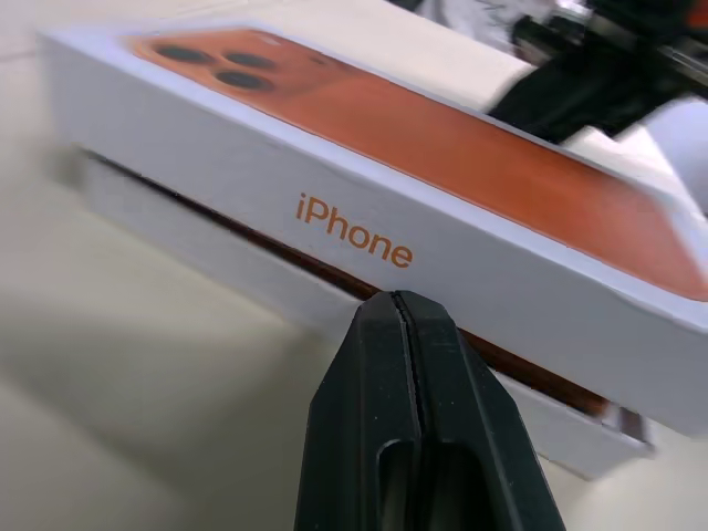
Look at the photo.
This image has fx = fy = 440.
[request] How far off is point (371, 148) from whoever took this picture? Round it. Don't use digits.
[reply] ten centimetres
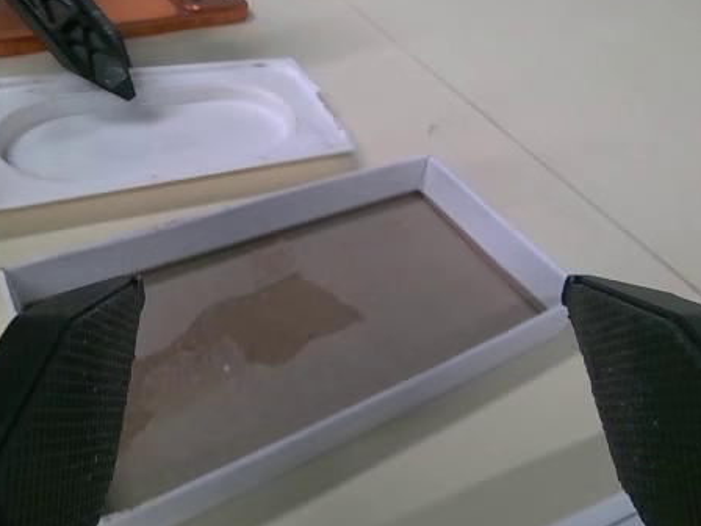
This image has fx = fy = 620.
[request] How far off is point (35, 354) from whoever took this picture? Round it. Don't use digits.
[reply] seven centimetres
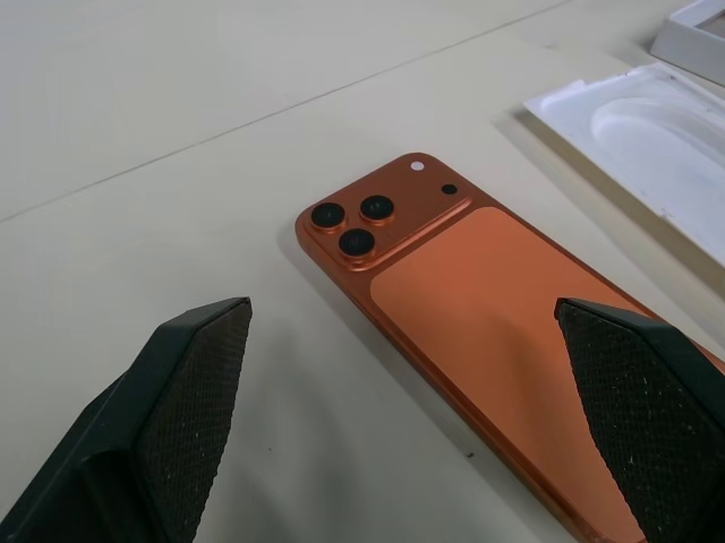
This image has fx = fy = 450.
[request] How far off is point (636, 186) from whoever took this picture? Round it. Don't use digits.
[reply] twenty centimetres
